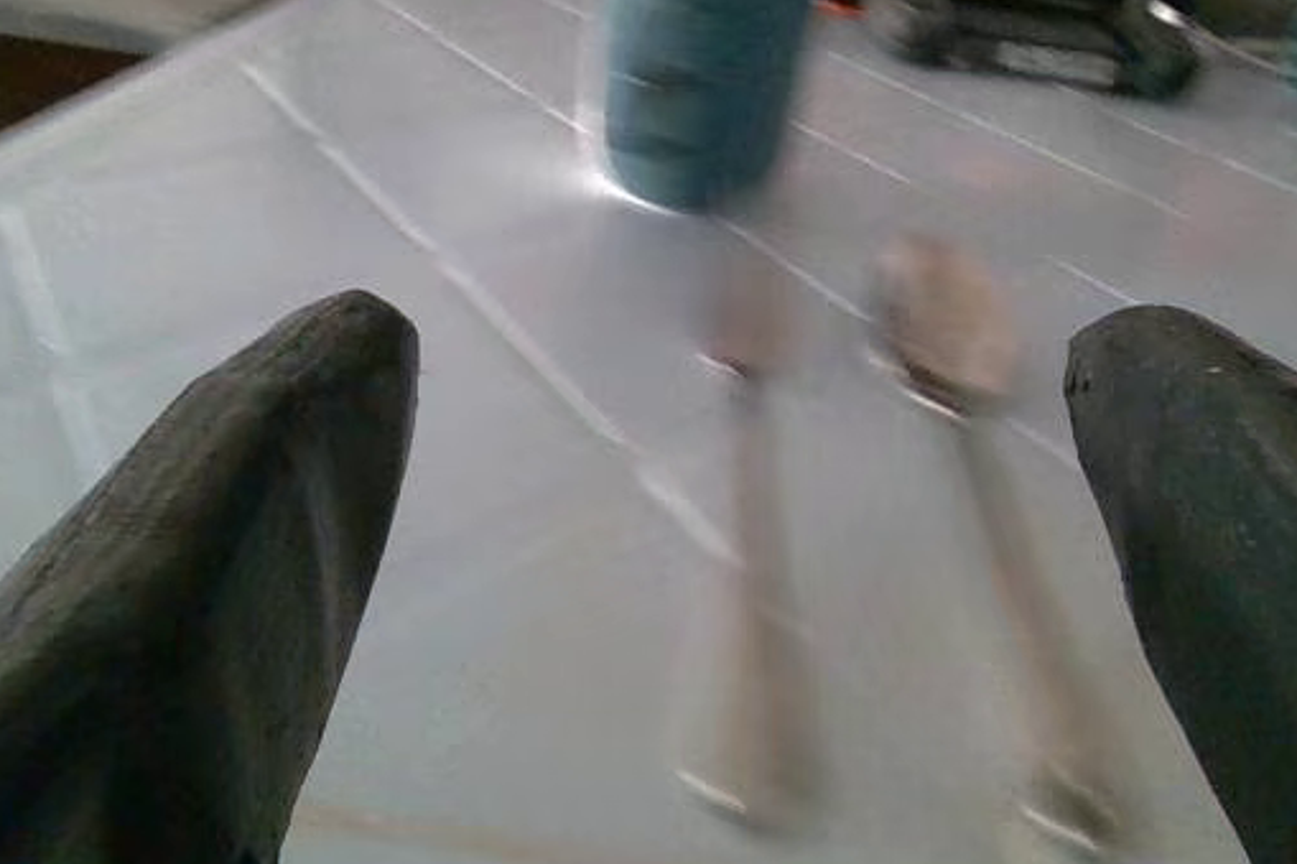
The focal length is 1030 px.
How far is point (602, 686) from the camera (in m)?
0.187
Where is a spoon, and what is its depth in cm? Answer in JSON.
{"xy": [946, 322], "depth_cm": 29.7}
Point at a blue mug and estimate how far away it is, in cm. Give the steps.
Location: (707, 1)
Opposite edges: (607, 51), (793, 82)
Size in pixels = √((793 - 607)² + (82 - 51)²) = 189 px
Physical size ≈ 6.4 cm
Depth = focal length × physical size / size in pixels = 1030 × 6.4 / 189 = 34.9 cm
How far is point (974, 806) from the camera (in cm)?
17.6
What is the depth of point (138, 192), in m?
0.337
